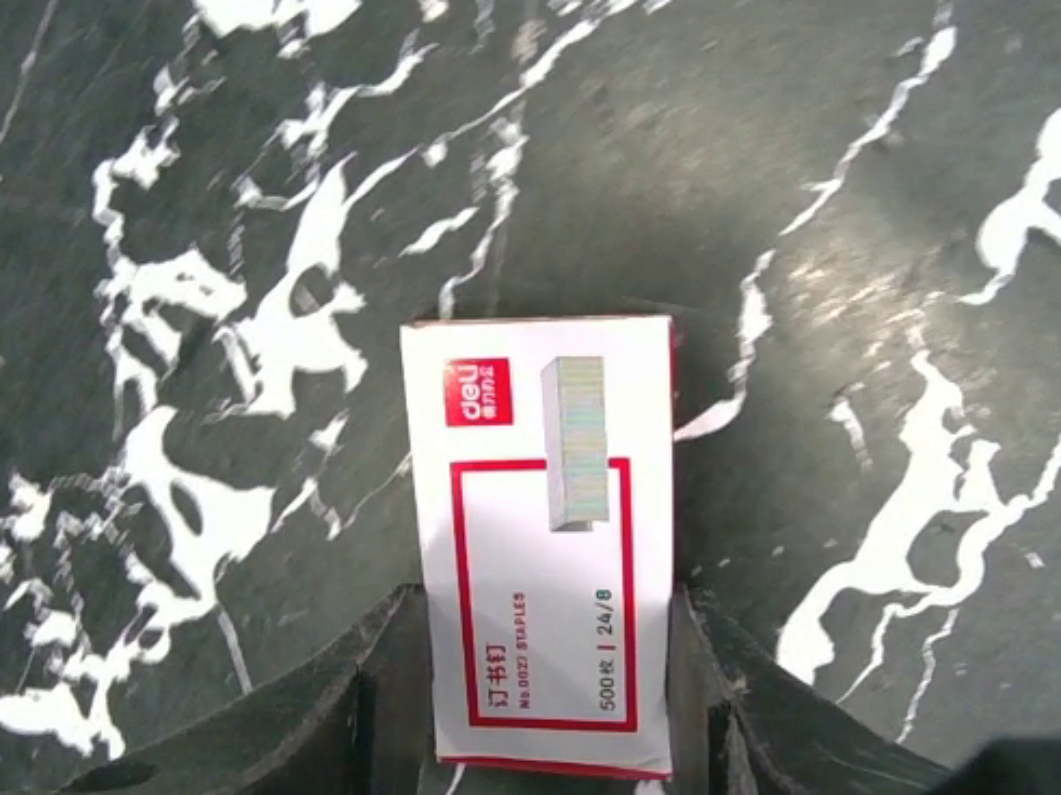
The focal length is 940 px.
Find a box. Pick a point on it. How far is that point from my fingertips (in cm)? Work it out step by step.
Where the fingertips would meet: at (548, 607), depth ≈ 14.9 cm
Box: at (536, 394), depth ≈ 13.4 cm
Ahead = object depth − fingertip depth = 13.4 − 14.9 = -1.5 cm
Right of the fingertips ≈ -0.1 cm
Down from the fingertips ≈ -3.2 cm
Total distance = √(ahead² + right² + down²) = √((-1.5)² + (-0.1)² + (-3.2)²) = 3.5 cm
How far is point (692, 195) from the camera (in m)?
0.138
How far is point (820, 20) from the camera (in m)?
0.131
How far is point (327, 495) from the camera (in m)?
0.154
